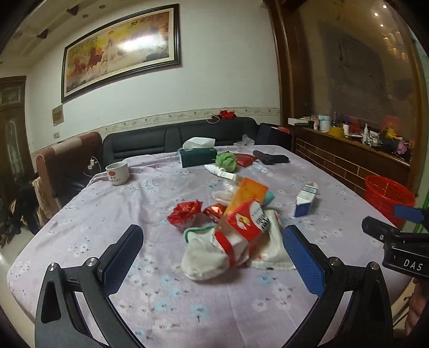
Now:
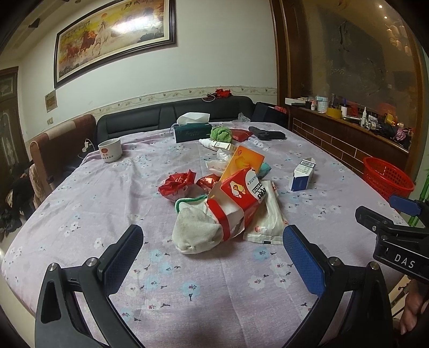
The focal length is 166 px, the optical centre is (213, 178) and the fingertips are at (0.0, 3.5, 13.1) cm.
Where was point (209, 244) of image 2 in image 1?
[216, 272]
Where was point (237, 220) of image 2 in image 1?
[242, 248]
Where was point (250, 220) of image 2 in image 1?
[254, 248]
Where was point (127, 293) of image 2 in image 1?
[139, 314]
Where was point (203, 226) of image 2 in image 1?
[211, 255]
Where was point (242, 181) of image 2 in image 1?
[246, 213]
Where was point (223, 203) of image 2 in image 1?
[229, 234]
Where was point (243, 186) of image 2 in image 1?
[247, 218]
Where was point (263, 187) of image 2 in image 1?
[267, 217]
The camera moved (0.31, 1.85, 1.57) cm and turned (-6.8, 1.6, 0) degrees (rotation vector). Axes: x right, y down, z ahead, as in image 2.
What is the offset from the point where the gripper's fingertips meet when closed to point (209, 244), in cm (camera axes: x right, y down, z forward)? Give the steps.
In image 1: (216, 272)
Lens distortion: too large to triangulate
Depth by eye ≈ 17.3 cm
Right of the camera ≈ -0.5 cm
Down from the camera ≈ 7.3 cm
From the fingertips = (right, down, depth) − fingertips = (-0.5, 7.3, 17.3) − (0.0, 3.5, 13.1) = (-0.5, 3.8, 4.2) cm
If I closed now, would that point be between the fingertips? no
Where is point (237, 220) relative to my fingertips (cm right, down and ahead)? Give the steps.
In image 1: (242, 248)
Lens distortion: small
Without the rotation = (242, 248) rotated by (6.8, -1.6, 0) degrees = (236, 226)
Shift in y = 226 − 220 = 6 px, too small to triangulate
Depth by eye ≈ 19.7 cm
Right of the camera = (x − centre x) × depth ÷ focal length = (237 − 213) × 19.7 ÷ 166 = 2.8 cm
Down from the camera = (y − centre y) × depth ÷ focal length = (220 − 178) × 19.7 ÷ 166 = 5.0 cm
From the fingertips = (right, down, depth) − fingertips = (2.8, 5.0, 19.7) − (0.0, 3.5, 13.1) = (2.8, 1.5, 6.6) cm
If I closed now, would that point be between the fingertips? no
